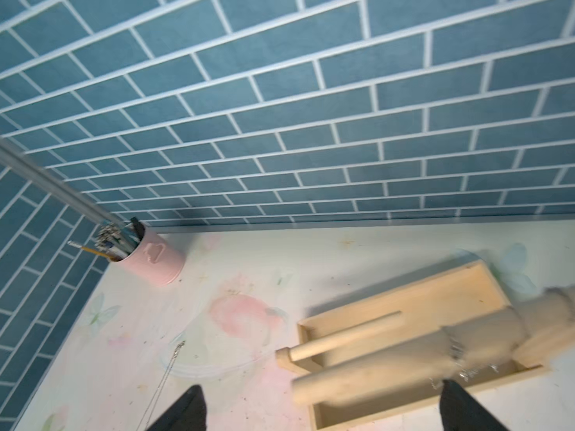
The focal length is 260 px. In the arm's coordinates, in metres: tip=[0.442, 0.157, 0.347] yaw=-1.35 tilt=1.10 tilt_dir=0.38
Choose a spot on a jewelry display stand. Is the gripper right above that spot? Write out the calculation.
Jewelry display stand: pixel (388, 365)
Going straight down, the gripper lands at: (388, 430)
Gap right in the image ≈ 0.022 m
Gap up in the image ≈ 0.027 m
Image right, in the arm's axes = (cos(yaw), sin(yaw)) = (cos(-1.35), sin(-1.35)) = (0.219, -0.976)
Image up, in the arm's axes = (-sin(yaw), cos(yaw)) = (0.976, 0.219)
Move = gap right * image right + gap up * image up = 0.022 * (0.219, -0.976) + 0.027 * (0.976, 0.219) = (0.031, -0.016) m
New position = tip + move = (0.442, 0.157) + (0.031, -0.016) = (0.473, 0.141) m
Length of the move = sqrt(0.031^2 + (-0.016)^2) = 0.035 m
Lined up (within 0.02 m)? 0.035 >= 0.02, so no
